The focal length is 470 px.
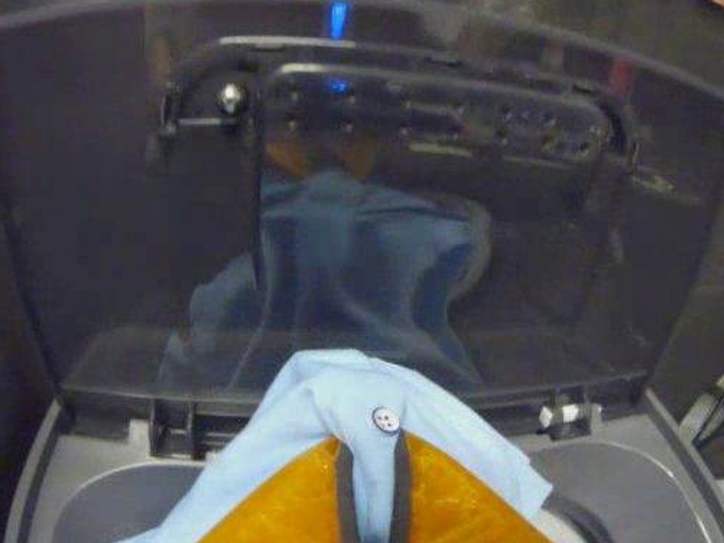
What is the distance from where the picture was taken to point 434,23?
0.484ft

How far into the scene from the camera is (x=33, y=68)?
0.431 feet

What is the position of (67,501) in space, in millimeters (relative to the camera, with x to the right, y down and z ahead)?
(-148, 133, 175)

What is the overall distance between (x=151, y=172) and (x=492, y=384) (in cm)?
20.6

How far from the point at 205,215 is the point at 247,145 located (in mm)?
37

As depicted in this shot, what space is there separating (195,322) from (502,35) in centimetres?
18.8

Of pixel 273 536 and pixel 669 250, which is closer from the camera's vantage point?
pixel 273 536

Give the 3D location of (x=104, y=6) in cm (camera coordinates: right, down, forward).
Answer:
(-9.5, -10.7, 12.6)

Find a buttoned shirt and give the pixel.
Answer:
(377,413)

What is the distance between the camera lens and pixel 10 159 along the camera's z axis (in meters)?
0.149

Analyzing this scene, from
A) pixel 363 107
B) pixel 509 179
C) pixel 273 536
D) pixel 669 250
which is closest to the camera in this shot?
pixel 273 536

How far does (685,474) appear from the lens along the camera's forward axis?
203 millimetres

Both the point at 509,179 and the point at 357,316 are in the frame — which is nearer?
the point at 509,179

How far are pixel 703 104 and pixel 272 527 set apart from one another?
254 mm

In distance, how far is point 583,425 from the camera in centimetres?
25.0

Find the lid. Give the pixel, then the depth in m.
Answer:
(88, 204), 0.168 m

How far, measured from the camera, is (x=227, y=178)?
6.70 inches

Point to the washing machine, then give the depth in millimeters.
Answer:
[681, 522], 182 millimeters

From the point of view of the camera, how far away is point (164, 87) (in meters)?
0.148

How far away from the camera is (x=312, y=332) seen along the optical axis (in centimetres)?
21.5
